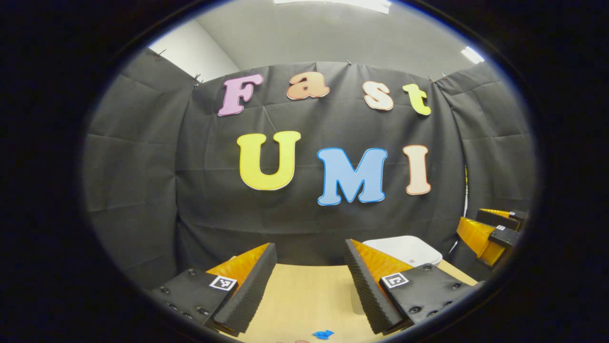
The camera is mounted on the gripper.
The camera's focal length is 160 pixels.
(1) If I'm looking through this camera, how far away is point (267,160)? Use inches.
Solution: 31.1 in
(2) Any idea how far point (226,156) is from point (380,117)? Use inches.
Solution: 37.2 in
(3) Let me know the depth of point (380,117). Use inches.
Solution: 30.6 in
(4) How far into the scene is point (226,156), counting from the camera? Use inches.
Solution: 31.0 in
(5) Calculate the distance from point (360,92) to point (358,207). Use inches.
Solution: 31.2 in
(6) At what distance from the camera does point (259,206) appear? Use inches.
Solution: 30.4 in
(7) Can you estimate how far point (259,206) is from point (267,160)? Use inches.
Solution: 11.2 in
